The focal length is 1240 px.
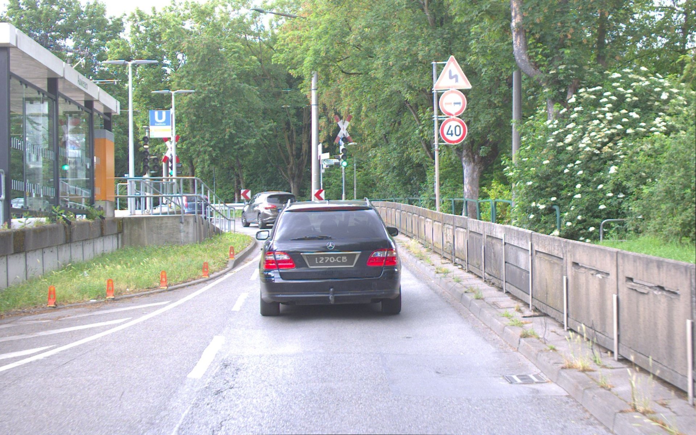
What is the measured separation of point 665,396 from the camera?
851 centimetres

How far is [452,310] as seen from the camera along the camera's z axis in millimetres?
16191

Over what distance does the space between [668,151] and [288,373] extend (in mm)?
14006

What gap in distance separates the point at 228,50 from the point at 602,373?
195 ft

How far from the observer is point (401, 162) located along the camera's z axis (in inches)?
2250

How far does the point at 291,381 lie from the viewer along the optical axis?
10.4 metres

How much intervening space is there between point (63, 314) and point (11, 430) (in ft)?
26.9

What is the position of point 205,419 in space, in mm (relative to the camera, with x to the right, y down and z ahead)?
(-978, 1428, 8654)

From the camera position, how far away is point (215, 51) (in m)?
66.3

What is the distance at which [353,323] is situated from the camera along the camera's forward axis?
48.8ft

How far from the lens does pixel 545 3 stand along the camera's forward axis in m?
27.8

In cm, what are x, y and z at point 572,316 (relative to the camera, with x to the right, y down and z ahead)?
(230, 104, 1259)

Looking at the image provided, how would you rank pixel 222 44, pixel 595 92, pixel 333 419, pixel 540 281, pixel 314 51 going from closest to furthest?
pixel 333 419, pixel 540 281, pixel 595 92, pixel 314 51, pixel 222 44

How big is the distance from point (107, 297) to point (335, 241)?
530 cm

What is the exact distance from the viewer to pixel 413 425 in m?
8.46

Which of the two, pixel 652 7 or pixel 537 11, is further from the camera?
pixel 652 7

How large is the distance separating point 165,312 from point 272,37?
203 ft

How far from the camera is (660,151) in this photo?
23146mm

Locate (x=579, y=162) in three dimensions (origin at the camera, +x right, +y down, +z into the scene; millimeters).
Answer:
(5123, -1094, 27185)

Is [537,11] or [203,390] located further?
[537,11]

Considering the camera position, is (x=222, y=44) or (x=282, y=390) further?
(x=222, y=44)

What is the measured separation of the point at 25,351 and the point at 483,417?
218 inches

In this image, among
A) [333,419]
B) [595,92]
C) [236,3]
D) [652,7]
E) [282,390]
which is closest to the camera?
[333,419]
